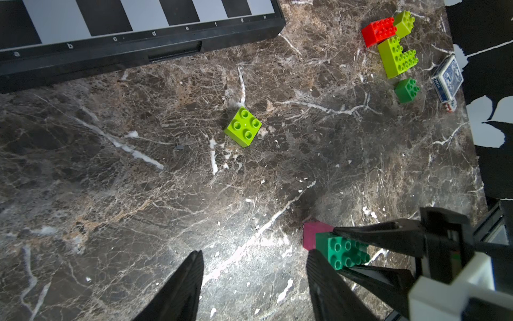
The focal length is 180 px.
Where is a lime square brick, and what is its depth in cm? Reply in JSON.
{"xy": [244, 125], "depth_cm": 20.6}
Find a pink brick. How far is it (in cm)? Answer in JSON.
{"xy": [312, 228], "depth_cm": 23.8}
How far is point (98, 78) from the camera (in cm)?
17.1
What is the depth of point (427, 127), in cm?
39.5
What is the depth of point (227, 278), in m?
0.20
